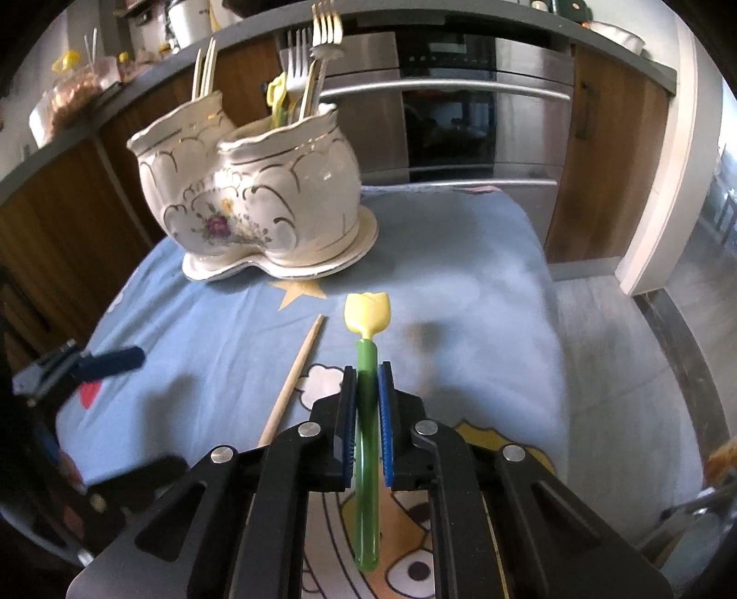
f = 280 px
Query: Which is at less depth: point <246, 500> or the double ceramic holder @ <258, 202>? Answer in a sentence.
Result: That's point <246, 500>.
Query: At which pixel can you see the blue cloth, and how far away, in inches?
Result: <460, 276>, 7.7 inches
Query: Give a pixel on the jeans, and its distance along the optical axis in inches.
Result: I'd need a view that shows the jeans, and this one doesn't.
